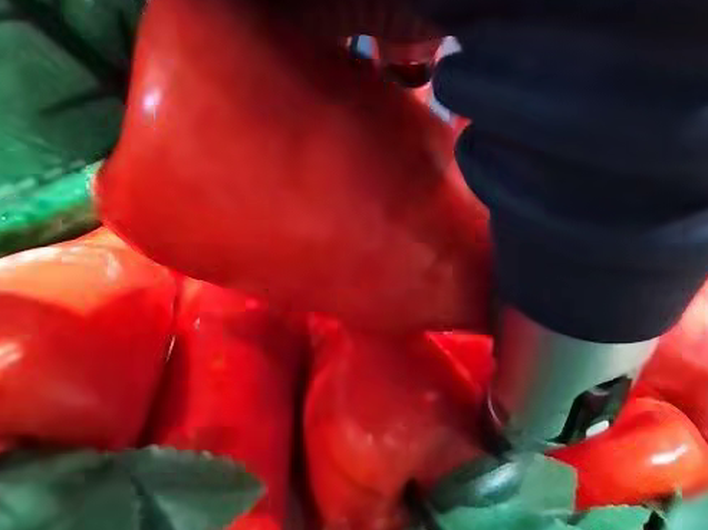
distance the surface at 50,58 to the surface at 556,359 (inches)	4
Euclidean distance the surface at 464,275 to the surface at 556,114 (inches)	1
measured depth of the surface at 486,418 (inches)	3
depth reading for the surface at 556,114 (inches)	2
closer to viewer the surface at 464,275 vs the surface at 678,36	surface at 678,36
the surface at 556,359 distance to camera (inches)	3
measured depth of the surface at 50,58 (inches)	3
